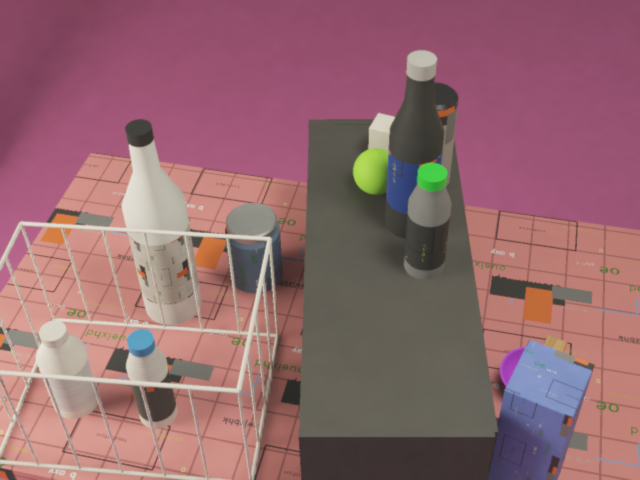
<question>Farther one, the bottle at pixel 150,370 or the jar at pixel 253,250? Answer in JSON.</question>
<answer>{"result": "jar"}</answer>
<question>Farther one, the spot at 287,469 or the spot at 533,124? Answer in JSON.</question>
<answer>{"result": "spot at 533,124"}</answer>
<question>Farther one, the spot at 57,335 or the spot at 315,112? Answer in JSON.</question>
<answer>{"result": "spot at 315,112"}</answer>
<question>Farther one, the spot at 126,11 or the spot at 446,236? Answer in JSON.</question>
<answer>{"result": "spot at 126,11"}</answer>
